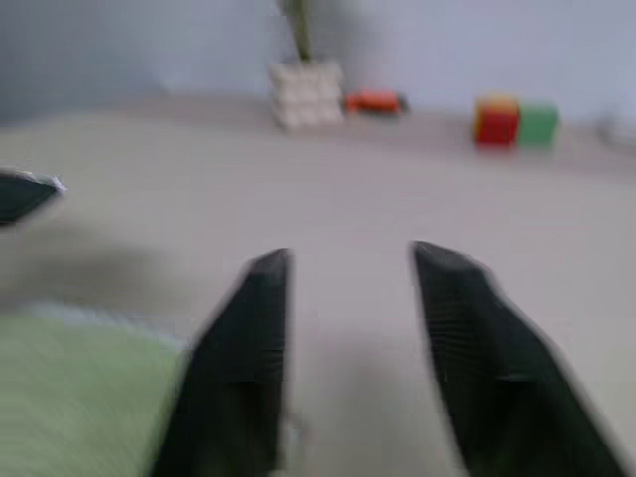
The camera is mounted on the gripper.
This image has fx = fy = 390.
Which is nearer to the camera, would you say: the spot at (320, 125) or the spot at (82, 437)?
the spot at (82, 437)
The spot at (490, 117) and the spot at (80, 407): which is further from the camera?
the spot at (490, 117)
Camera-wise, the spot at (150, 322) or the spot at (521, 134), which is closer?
the spot at (150, 322)
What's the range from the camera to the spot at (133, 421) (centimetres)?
15 cm
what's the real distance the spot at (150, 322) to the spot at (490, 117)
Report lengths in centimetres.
39 cm
